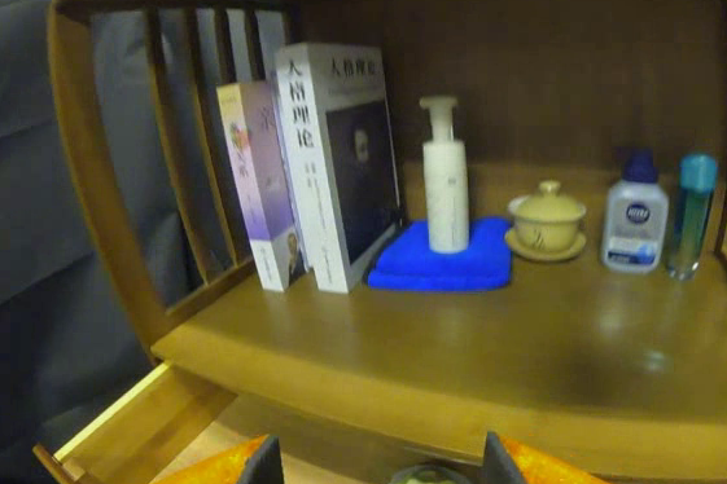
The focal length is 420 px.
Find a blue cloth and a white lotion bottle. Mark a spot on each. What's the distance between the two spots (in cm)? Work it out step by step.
Blue cloth: pixel (420, 271), depth ≈ 39.2 cm
White lotion bottle: pixel (443, 152), depth ≈ 39.0 cm
Gap across the image ≈ 13.4 cm
Depth gap = 39.2 - 39.0 = 0.2 cm
Distance = sqrt(gap across the image^2 + depth gap^2) = sqrt(13.4^2 + 0.2^2) = 13.4 cm
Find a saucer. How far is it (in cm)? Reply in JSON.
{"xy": [524, 251], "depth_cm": 41.5}
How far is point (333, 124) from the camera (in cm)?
34.4
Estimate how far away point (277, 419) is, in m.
0.382
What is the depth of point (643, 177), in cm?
33.4
